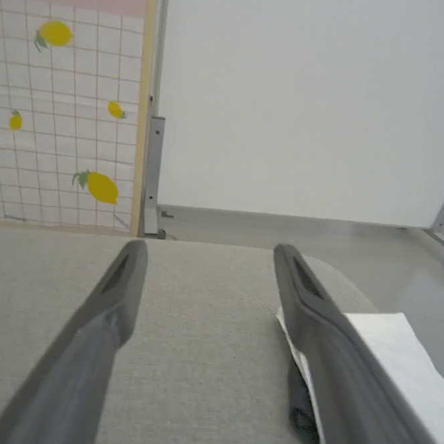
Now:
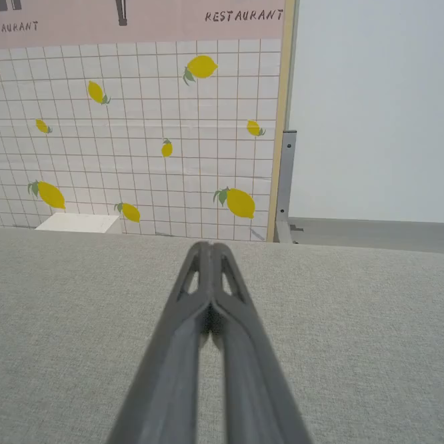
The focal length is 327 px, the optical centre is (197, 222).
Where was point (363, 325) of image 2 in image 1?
[151, 327]
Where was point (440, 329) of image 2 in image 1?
[222, 327]
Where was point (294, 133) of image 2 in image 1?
[162, 120]
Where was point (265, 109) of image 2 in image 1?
[127, 91]
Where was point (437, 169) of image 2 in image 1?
[286, 167]
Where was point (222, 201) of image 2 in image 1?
[82, 184]
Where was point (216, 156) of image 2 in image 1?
[74, 135]
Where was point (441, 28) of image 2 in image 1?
[295, 38]
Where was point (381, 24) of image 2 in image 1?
[245, 24]
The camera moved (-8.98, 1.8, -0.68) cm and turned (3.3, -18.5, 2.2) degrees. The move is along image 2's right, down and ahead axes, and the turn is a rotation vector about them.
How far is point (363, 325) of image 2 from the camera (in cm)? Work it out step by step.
Match in image 1: (151, 327)
Lens distortion: small
Corrected for the turn = (151, 327) rotated by (-3.3, 18.5, -2.2) degrees = (262, 349)
Shift in x = 262 - 363 = -101 px
Pixels from centre = 262 - 197 = 65 px
Depth = (focal length * move right - pixels from centre * move ahead) / shift = (327 * (-8.98) - 65 * (-0.68)) / (-101) = (-2936.46 - (-44.2)) / (-101) = -2892.26 / (-101) = 28.6 cm
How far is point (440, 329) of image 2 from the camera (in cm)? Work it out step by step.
Match in image 1: (222, 327)
Lens distortion: too large to triangulate
Depth by eye: about 27.7 cm
